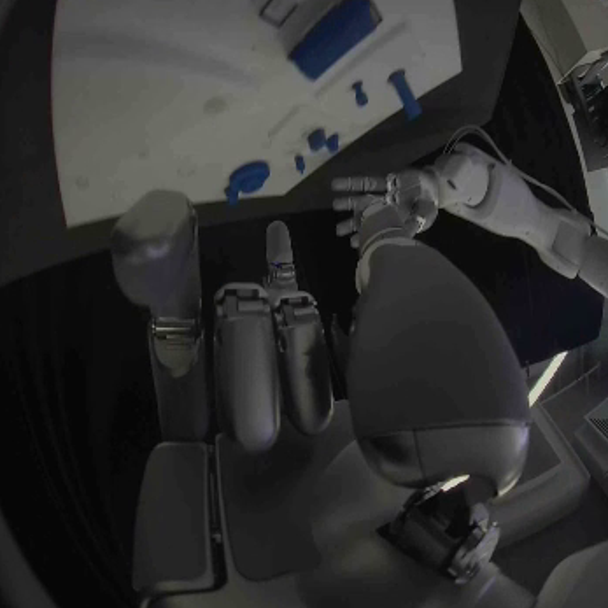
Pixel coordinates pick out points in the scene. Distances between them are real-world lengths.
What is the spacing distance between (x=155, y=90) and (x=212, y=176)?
0.171 metres

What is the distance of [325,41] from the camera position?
4.43 inches

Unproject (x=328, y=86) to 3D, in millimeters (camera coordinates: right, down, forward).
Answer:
(20, -176, 196)

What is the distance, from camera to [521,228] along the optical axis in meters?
0.308

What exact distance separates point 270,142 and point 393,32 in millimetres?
180

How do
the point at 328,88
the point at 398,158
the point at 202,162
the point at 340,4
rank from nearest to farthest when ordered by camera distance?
the point at 340,4
the point at 328,88
the point at 202,162
the point at 398,158

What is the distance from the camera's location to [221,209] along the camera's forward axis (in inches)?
16.16

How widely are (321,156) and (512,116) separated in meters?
1.133

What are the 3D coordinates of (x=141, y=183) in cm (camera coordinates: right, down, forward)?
(-18.1, -9.7, 21.0)

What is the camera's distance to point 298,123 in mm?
250

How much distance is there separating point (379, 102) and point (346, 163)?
0.198 m

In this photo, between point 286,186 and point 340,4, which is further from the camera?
point 286,186

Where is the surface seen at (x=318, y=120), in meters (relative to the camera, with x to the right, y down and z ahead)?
(0.013, -0.181, 0.253)

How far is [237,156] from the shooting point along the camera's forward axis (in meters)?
0.270

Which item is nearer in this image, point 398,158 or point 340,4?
point 340,4

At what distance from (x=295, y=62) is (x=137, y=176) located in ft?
0.591

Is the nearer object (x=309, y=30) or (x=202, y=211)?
(x=309, y=30)

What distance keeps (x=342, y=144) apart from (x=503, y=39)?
0.281m

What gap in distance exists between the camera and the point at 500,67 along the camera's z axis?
0.677ft

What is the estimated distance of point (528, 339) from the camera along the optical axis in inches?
33.26

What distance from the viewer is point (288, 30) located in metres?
0.115

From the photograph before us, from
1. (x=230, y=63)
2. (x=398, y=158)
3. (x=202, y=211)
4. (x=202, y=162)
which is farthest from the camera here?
(x=398, y=158)

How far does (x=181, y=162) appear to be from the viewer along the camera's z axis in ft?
0.721
